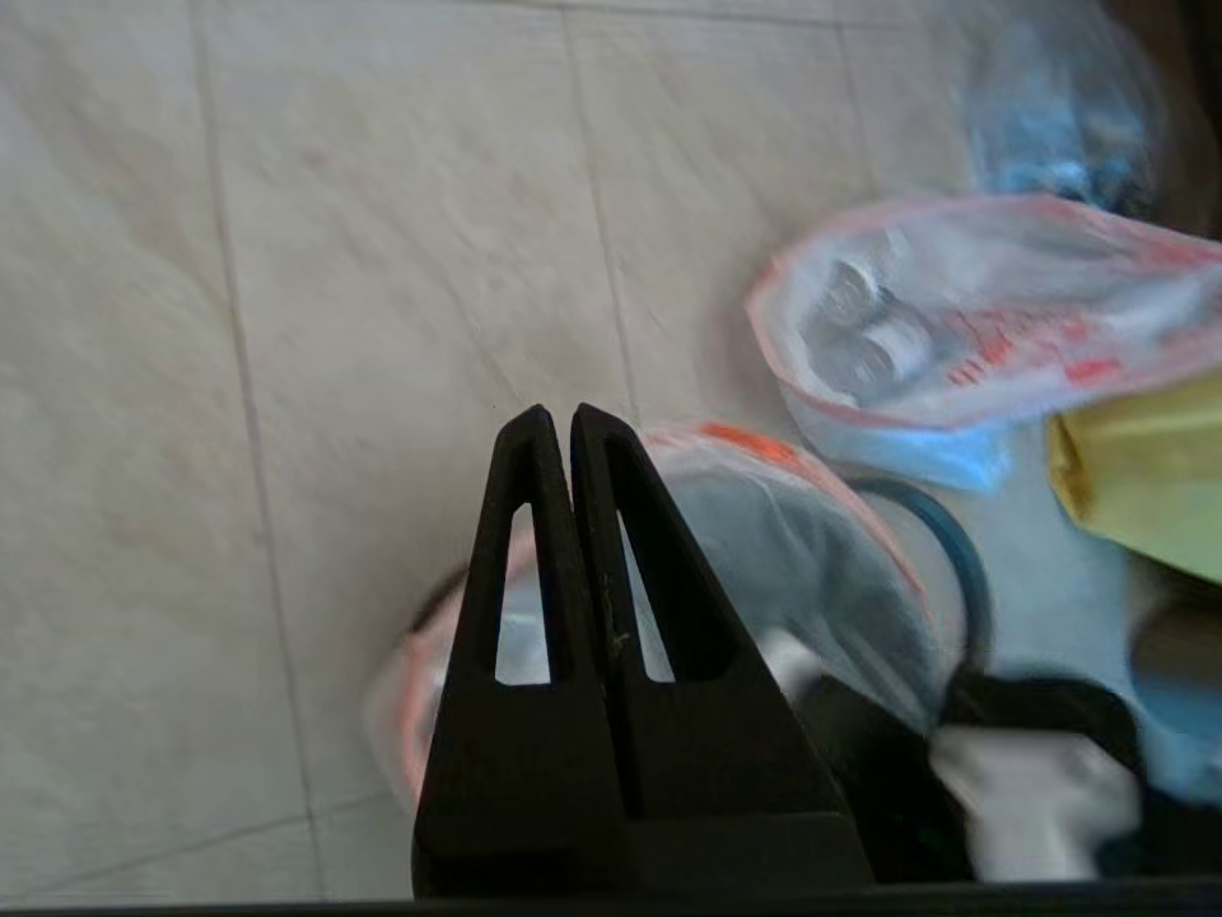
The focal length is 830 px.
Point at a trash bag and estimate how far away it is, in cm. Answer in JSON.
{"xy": [1086, 129], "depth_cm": 78.9}
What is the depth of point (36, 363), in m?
0.556
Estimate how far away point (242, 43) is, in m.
0.634
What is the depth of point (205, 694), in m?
0.563
